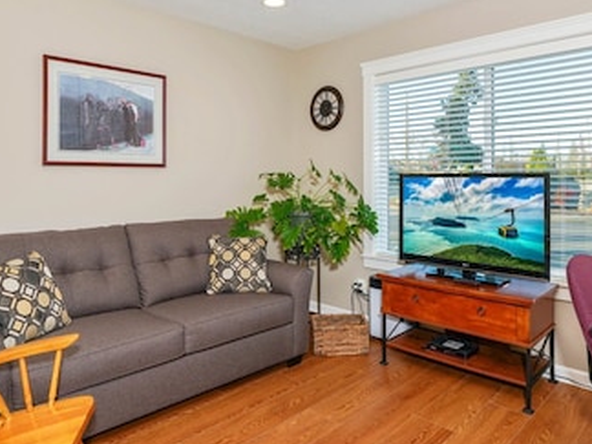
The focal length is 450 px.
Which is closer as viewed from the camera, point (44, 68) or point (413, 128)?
point (44, 68)

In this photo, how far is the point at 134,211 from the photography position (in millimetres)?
3415

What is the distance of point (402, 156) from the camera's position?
367 cm

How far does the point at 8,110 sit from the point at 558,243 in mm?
3558

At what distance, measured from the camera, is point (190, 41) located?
3.58 metres

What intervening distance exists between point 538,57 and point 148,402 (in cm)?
313

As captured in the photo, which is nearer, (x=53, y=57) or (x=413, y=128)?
(x=53, y=57)

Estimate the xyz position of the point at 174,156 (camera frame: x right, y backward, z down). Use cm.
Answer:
(-97, -360, -55)

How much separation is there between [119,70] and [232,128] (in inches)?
43.4

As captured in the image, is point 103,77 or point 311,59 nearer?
point 103,77

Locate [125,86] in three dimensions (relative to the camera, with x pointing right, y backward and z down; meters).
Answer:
(-1.25, -3.23, -1.01)

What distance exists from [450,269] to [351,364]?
95 cm

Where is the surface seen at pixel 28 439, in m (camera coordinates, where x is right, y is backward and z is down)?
(-0.92, -1.66, 0.73)

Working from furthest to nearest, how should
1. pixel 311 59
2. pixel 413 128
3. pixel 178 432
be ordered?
pixel 311 59
pixel 413 128
pixel 178 432

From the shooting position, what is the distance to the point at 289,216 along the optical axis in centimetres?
372

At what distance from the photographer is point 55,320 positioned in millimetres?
2479

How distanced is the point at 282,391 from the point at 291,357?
342 millimetres

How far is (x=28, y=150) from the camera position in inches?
112

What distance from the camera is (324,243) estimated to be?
3.66 metres

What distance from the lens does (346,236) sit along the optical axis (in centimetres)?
366

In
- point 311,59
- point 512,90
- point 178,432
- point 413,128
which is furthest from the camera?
point 311,59

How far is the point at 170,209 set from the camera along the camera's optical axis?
3.64m

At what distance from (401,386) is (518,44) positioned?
91.9 inches
